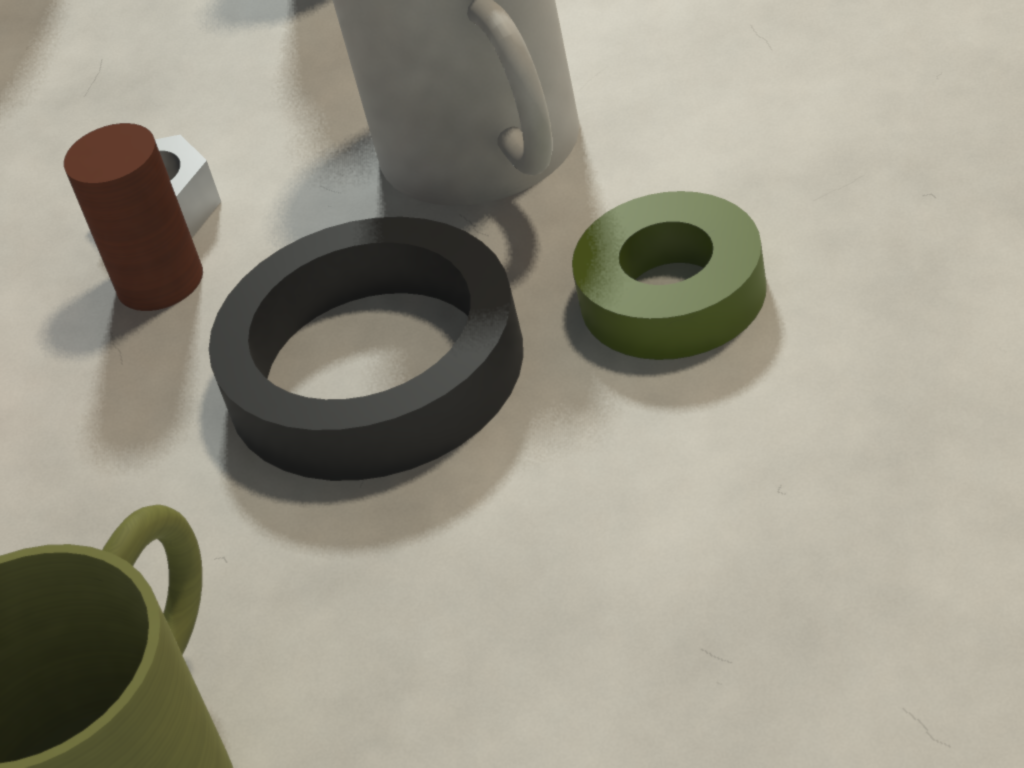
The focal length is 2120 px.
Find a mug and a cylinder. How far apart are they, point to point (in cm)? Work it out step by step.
Mug: pixel (462, 94), depth ≈ 74.3 cm
Cylinder: pixel (134, 216), depth ≈ 73.8 cm
Gap across the image ≈ 12.2 cm
Depth gap = 74.3 - 73.8 = 0.5 cm
Straight-line distance = sqrt(gap across the image^2 + depth gap^2) = sqrt(12.2^2 + 0.5^2) = 12.2 cm
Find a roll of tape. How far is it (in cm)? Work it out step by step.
Location: (681, 305)
Opposite edges: (576, 288), (763, 262)
Apparent size = sqrt((763 - 576)^2 + (288 - 262)^2) = 189 px
Real size ≈ 6.2 cm
Depth = focal length * real size / apparent size = 2120 * 6.2 / 189 = 69.5 cm
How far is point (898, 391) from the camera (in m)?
0.67
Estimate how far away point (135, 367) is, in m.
0.75
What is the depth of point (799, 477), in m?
0.65
